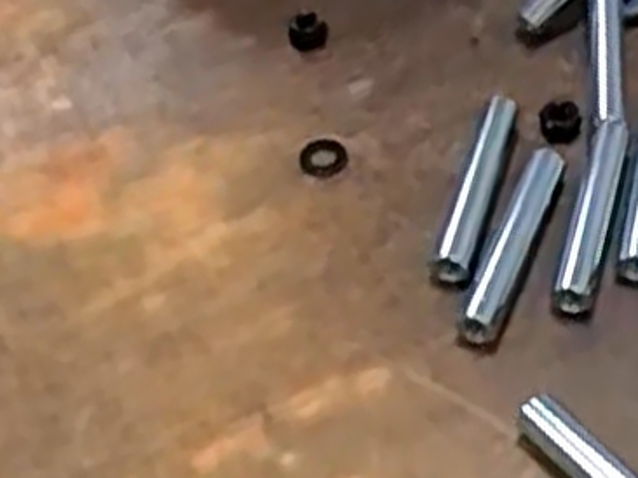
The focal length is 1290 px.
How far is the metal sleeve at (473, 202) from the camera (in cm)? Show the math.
Edges: (510, 99), (444, 285)
True size ≈ 7.7 cm
Size in pixels = √((510 - 444)² + (285 - 99)²) = 197 px
Distance = focal length · true size / size in pixels = 1290 · 7.7 / 197 = 50.4 cm
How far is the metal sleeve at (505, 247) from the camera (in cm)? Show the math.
Edges: (551, 148), (471, 346)
True size ≈ 7.9 cm
Size in pixels = √((551 - 471)² + (346 - 148)²) = 214 px
Distance = focal length · true size / size in pixels = 1290 · 7.9 / 214 = 47.6 cm
